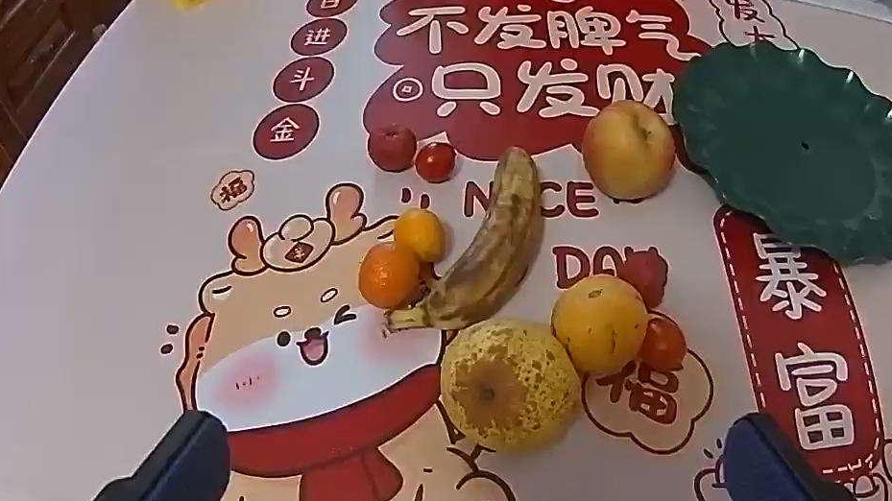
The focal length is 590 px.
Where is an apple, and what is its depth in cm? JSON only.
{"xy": [630, 148], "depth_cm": 36.5}
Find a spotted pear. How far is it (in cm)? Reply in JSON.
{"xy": [510, 388], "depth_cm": 27.4}
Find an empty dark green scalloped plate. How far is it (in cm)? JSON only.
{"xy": [810, 157], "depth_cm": 41.7}
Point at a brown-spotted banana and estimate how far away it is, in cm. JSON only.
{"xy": [486, 249], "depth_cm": 34.5}
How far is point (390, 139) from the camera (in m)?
0.409
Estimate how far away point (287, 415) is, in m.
0.322
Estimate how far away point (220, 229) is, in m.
0.402
